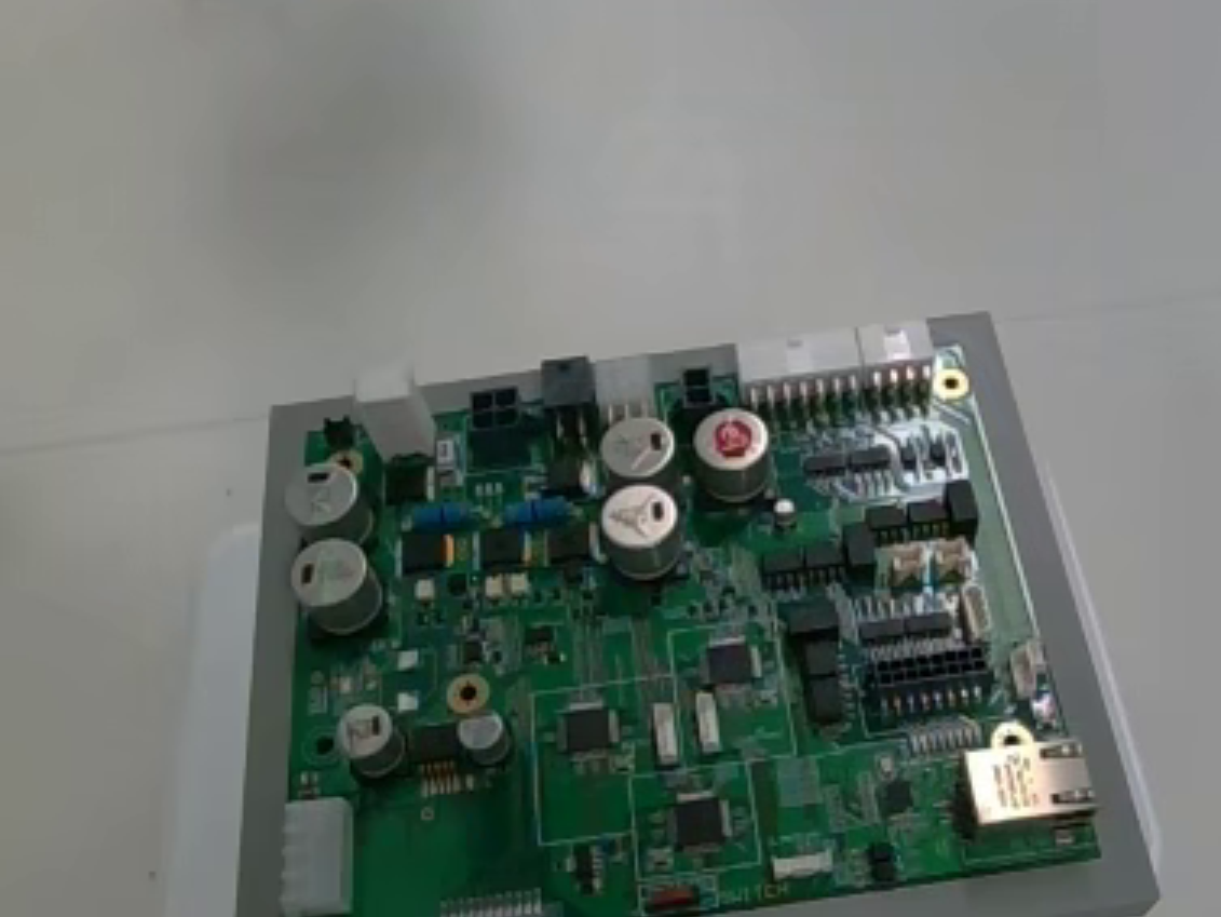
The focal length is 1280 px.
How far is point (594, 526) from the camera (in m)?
0.306
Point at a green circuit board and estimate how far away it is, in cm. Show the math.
Pixel: (827, 675)
Edges: (294, 692), (1035, 618)
Size in the image = √((1035 − 294)² + (692 − 618)²) = 745 px
True size ≈ 16.9 cm
Depth = focal length × true size / size in the image = 1280 × 16.9 / 745 = 29.0 cm
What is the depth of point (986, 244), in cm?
54.6
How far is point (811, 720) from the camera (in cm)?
28.1
